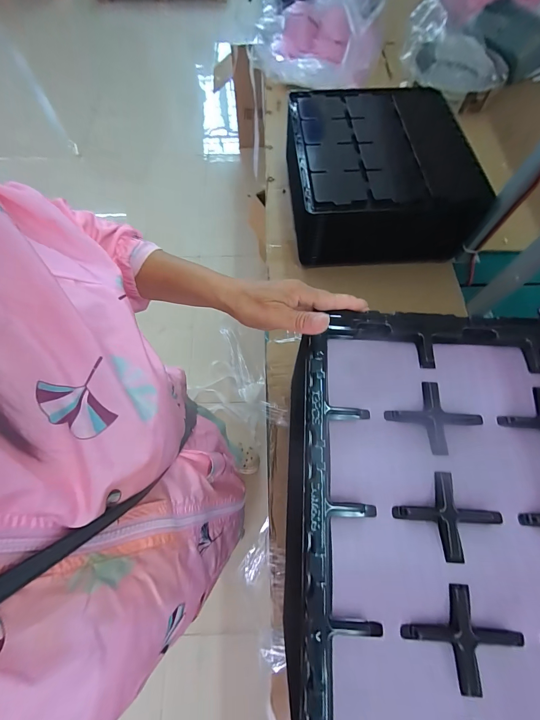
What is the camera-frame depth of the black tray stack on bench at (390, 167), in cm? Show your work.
Opposite edges: (289, 193), (494, 193)
Actual size across the view ~ 44.5 cm
Size in pixels = 494 - 289 = 205 px
Focal length ~ 300 px
Distance from the camera = focal length * actual size / size in pixels = 300 * 44.5 / 205 = 65.1 cm
